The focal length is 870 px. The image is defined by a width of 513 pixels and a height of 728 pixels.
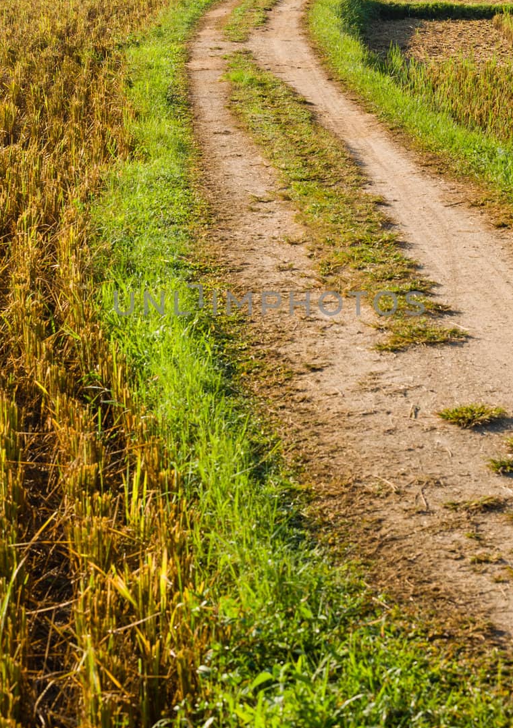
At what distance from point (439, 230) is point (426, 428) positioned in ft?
10.4

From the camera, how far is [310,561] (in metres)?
3.73

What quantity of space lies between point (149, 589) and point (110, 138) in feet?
24.9

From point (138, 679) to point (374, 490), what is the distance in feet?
5.03

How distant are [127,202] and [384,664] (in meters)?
5.59

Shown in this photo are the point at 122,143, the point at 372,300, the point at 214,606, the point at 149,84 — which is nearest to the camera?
the point at 214,606

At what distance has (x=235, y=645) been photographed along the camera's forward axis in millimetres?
3231

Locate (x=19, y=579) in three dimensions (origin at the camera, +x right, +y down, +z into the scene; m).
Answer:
(-0.95, 0.86, 3.60)

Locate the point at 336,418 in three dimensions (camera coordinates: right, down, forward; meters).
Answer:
(0.44, 0.29, 4.81)

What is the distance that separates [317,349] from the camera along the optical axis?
5.55m

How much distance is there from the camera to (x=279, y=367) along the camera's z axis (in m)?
5.37

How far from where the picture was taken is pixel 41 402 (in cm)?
495

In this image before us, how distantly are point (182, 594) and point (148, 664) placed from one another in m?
0.30

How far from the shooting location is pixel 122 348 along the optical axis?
17.9 feet

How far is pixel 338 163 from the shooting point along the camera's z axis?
9.01 m

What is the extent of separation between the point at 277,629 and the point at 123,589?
0.60m

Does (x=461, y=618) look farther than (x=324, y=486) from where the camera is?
No

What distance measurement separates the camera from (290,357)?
548 cm

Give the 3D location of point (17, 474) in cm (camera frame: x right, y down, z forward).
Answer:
(-111, 51, 413)

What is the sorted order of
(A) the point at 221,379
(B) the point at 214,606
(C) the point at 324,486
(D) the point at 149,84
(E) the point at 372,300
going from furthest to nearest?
(D) the point at 149,84 > (E) the point at 372,300 > (A) the point at 221,379 > (C) the point at 324,486 > (B) the point at 214,606

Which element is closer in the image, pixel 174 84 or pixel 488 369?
pixel 488 369

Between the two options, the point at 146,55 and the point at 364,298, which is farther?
the point at 146,55

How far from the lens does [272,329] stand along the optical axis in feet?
19.1
